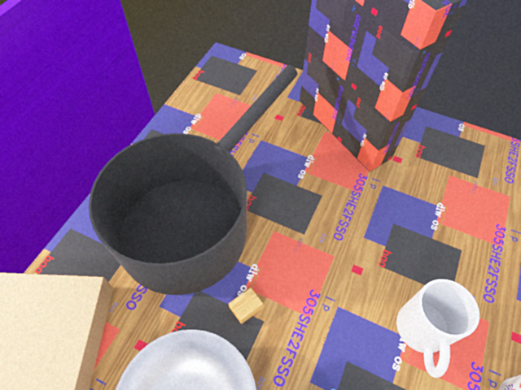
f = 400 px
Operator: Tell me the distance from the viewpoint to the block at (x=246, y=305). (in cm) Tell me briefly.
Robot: 53.4 centimetres or so.
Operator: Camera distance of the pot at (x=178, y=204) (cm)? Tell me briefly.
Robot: The camera is 63.3 centimetres from the pot at (x=178, y=204).
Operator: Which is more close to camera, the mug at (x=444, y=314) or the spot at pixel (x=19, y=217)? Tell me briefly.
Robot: The mug at (x=444, y=314) is closest.
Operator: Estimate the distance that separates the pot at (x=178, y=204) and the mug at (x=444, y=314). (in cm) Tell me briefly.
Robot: It's about 41.4 centimetres.
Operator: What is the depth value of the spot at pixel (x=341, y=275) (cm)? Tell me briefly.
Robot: I'd estimate 57.7 centimetres.
